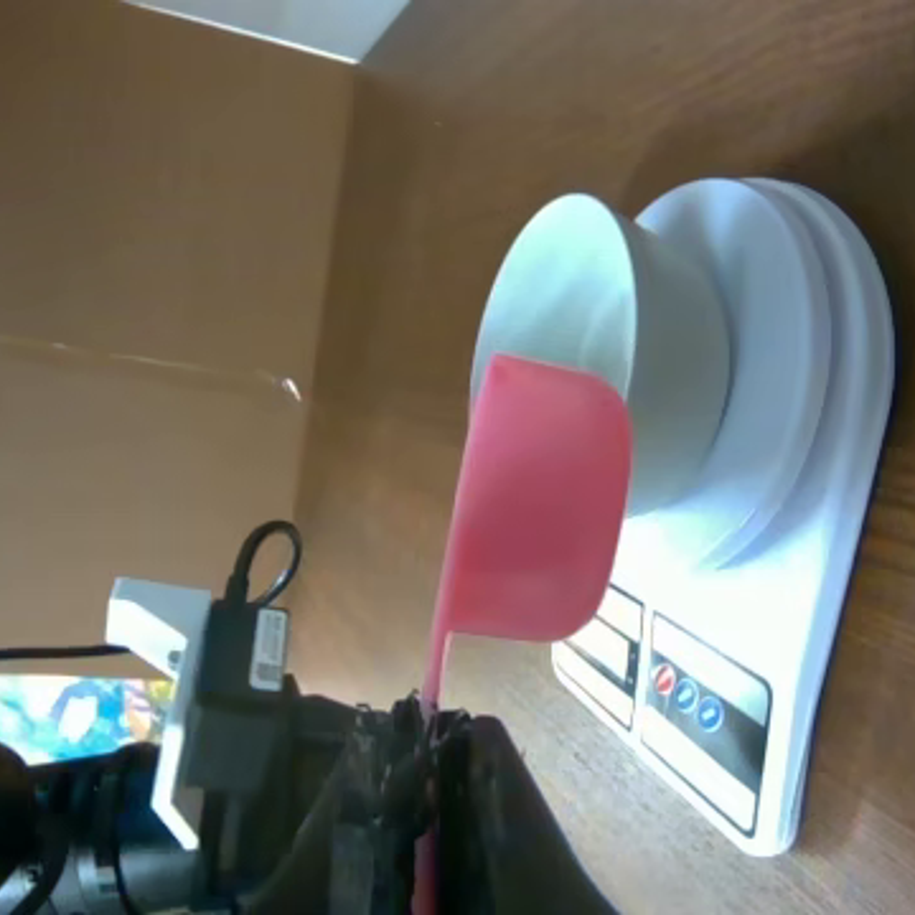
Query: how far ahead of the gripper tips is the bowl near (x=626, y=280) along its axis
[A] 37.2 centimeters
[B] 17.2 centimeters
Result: B
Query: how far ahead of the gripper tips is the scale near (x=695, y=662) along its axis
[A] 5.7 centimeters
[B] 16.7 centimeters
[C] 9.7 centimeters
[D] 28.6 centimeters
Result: B
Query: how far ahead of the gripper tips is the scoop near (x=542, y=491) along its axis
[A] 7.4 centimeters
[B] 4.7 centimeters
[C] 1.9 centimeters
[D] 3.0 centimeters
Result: D
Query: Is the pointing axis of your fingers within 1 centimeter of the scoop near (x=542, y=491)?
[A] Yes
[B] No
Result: B
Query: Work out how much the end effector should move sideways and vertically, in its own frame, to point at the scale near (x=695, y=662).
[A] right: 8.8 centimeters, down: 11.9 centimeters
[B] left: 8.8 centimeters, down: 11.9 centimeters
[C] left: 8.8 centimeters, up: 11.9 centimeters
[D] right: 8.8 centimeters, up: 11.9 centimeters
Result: A
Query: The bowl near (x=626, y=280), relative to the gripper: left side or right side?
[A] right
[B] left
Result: A
